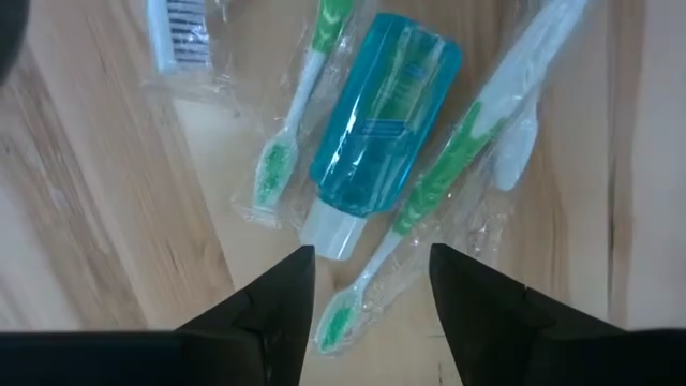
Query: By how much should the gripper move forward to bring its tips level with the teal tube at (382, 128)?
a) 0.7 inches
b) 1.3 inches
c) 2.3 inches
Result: b)
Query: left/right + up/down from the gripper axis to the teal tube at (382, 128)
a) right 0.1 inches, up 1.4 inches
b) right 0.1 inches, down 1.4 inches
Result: a)
